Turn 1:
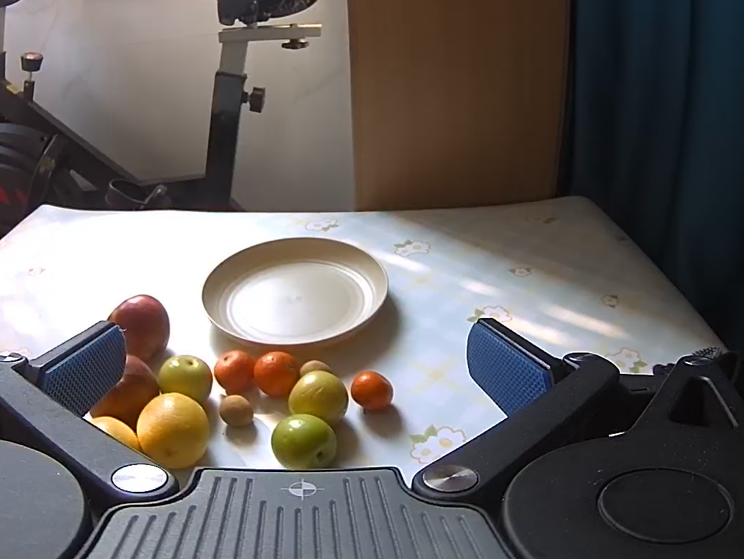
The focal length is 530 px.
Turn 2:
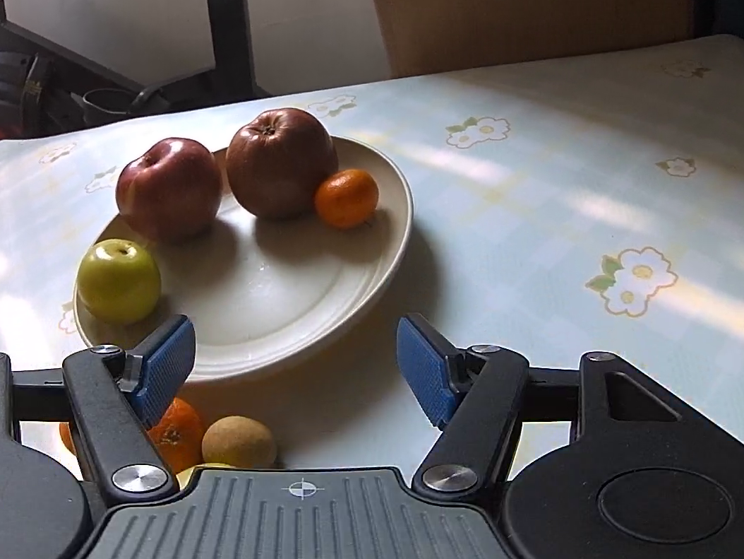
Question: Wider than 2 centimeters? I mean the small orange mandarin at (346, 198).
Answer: yep

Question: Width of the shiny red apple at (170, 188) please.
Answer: 6.5 centimeters

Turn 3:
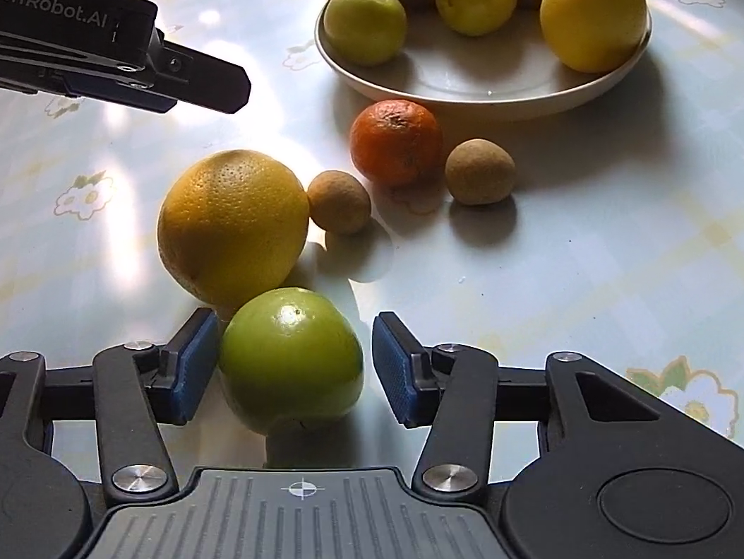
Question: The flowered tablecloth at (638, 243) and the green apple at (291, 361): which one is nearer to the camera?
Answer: the green apple

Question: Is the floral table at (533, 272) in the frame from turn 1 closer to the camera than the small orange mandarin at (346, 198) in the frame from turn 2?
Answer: nope

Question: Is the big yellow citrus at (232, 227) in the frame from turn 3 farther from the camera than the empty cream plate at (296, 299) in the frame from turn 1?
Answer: nope

